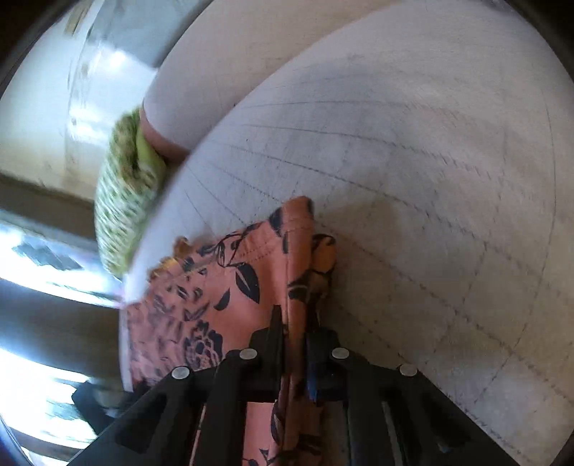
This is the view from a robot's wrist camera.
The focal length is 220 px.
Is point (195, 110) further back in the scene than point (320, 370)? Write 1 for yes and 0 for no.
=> 1
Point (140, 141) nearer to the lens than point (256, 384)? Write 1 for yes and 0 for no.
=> 0
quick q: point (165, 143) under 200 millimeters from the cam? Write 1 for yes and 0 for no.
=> 0
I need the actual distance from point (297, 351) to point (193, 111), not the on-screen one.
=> Straight line: 543 millimeters.
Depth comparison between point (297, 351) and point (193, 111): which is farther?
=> Point (193, 111) is deeper.
